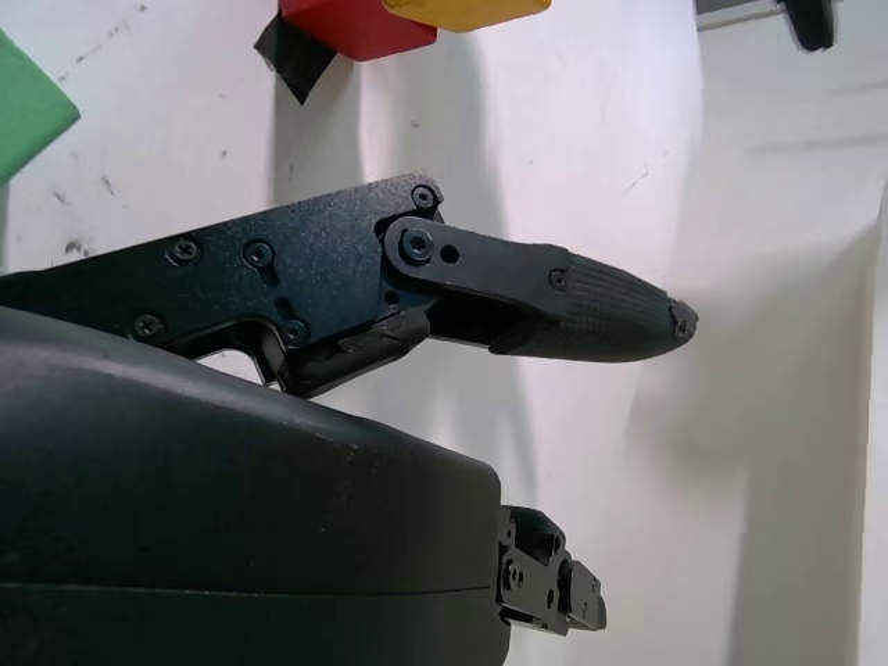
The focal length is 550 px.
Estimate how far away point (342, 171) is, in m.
0.263
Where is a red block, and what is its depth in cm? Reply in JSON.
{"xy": [358, 28], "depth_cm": 22.8}
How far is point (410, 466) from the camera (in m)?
0.077
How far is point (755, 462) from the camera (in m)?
0.736
